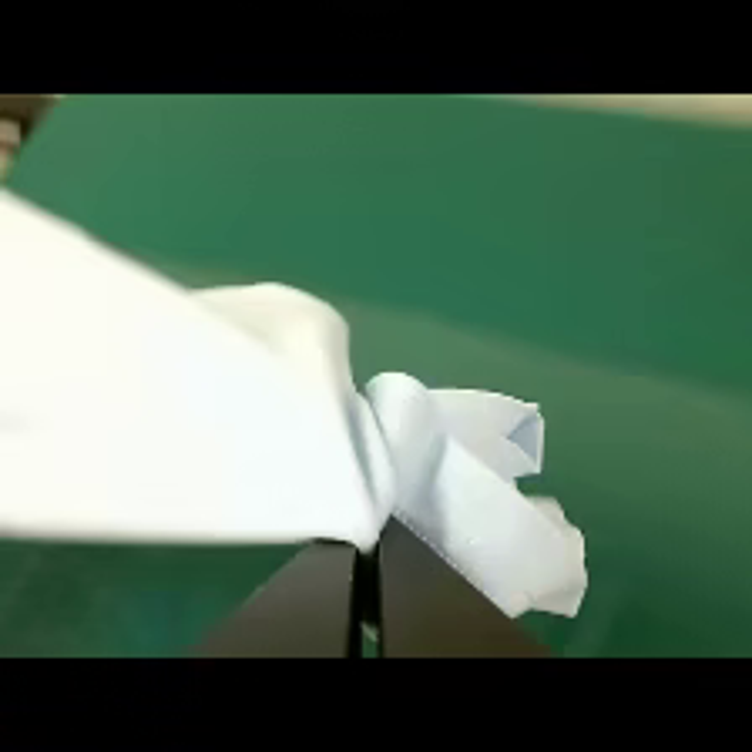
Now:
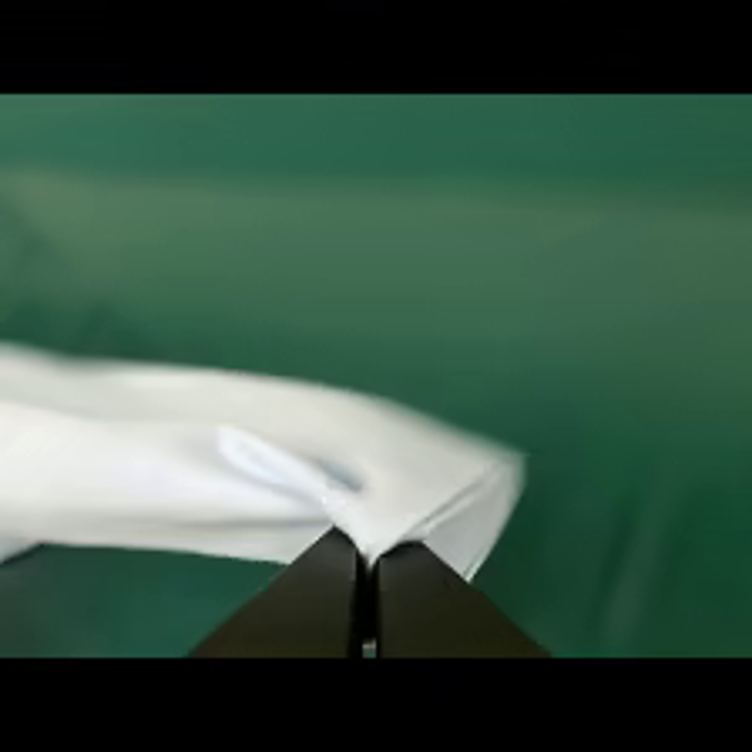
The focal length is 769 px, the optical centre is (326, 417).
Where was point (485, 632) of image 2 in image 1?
on the gripper
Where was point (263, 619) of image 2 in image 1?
on the gripper
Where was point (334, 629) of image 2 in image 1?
on the gripper
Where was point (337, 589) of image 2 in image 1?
on the gripper
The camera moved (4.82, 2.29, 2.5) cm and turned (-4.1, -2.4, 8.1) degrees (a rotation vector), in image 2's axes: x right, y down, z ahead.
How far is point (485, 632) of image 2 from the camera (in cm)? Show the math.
Same point in image 1: it moves with the camera, so can't triangulate
Depth ~ 11.2 cm
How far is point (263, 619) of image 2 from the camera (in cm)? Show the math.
Same point in image 1: it moves with the camera, so can't triangulate
Depth ~ 11.5 cm
